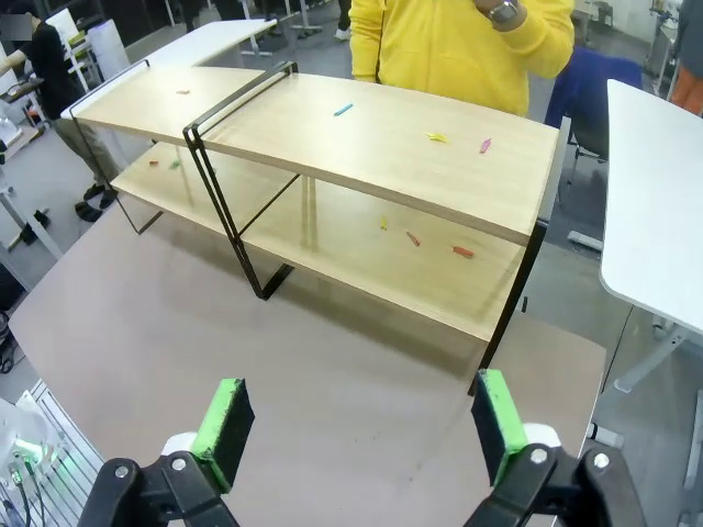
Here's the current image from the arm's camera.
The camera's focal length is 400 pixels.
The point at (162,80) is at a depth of twenty-four inches.
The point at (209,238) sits thirty-three inches from the camera.
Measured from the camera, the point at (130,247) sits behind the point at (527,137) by eighteen inches.
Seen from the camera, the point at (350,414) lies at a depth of twenty-two inches.
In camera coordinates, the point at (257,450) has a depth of twenty-one inches.
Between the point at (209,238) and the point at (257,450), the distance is nineteen inches.
